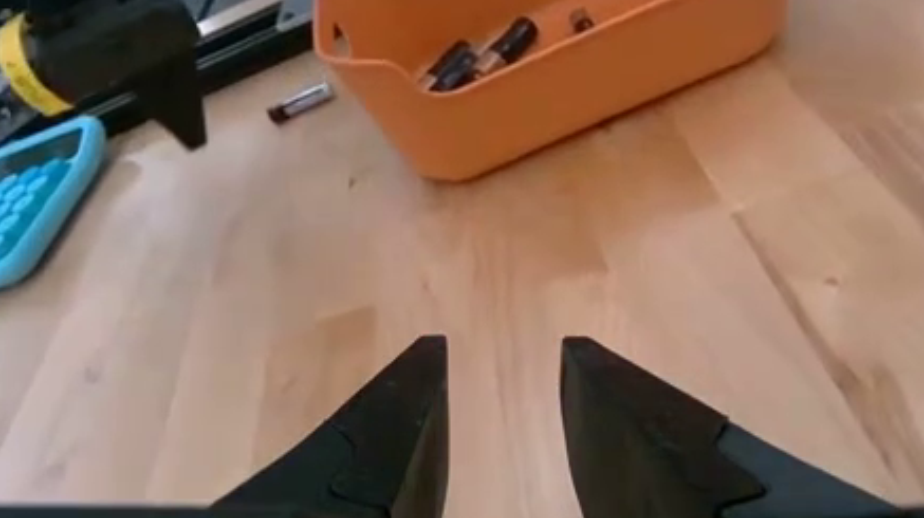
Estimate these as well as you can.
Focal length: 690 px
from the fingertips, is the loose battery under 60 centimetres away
yes

